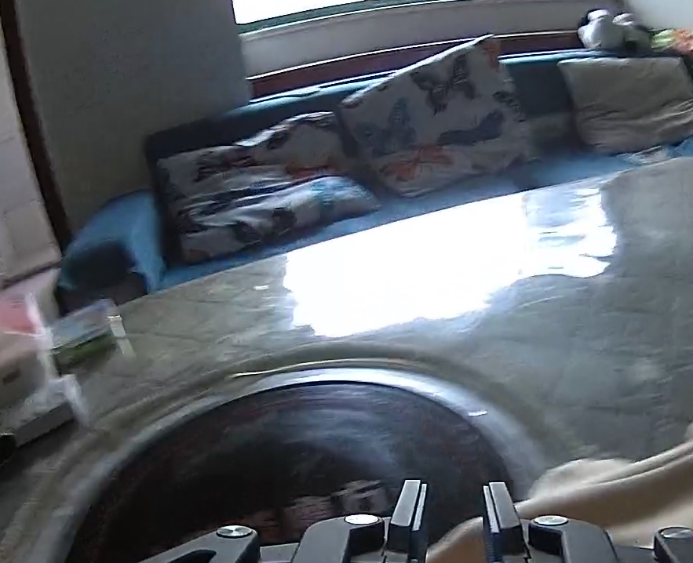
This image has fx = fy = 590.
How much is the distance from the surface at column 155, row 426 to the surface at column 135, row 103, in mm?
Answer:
1856
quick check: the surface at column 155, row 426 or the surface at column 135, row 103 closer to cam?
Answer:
surface at column 155, row 426
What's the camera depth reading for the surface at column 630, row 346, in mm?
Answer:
305
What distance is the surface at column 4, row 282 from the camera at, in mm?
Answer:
3489
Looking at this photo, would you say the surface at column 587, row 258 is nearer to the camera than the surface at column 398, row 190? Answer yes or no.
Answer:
Yes.
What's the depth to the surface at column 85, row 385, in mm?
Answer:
412
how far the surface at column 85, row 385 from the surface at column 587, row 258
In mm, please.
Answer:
396
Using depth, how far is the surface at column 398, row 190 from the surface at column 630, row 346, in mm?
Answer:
1592
